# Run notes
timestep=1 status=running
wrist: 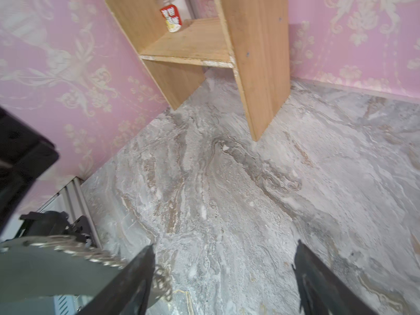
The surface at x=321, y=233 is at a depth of 304 mm.
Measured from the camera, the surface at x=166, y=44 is 521 mm away.
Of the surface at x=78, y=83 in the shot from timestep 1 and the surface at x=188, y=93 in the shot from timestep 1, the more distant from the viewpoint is the surface at x=188, y=93 in the shot from timestep 1.
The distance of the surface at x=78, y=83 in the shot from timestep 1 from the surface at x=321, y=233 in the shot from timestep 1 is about 780 mm.
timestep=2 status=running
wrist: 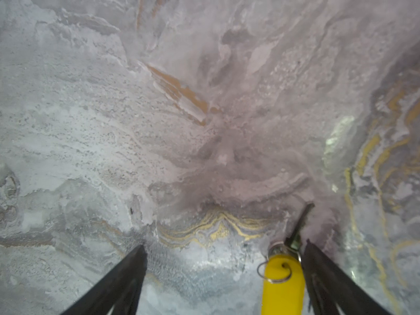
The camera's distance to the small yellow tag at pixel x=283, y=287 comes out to 96 mm.
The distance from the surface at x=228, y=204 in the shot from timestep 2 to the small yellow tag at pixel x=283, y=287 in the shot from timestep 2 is 51 mm.
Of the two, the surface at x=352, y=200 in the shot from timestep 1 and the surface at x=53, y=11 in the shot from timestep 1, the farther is the surface at x=53, y=11 in the shot from timestep 1.
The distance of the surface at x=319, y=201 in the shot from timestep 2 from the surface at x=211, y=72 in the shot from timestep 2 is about 88 mm.
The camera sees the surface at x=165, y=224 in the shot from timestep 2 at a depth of 125 mm.
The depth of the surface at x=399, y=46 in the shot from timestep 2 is 69 mm.
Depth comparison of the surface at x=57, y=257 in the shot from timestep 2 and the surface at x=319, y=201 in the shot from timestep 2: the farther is the surface at x=57, y=257 in the shot from timestep 2.
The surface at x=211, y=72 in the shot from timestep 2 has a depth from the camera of 100 mm.
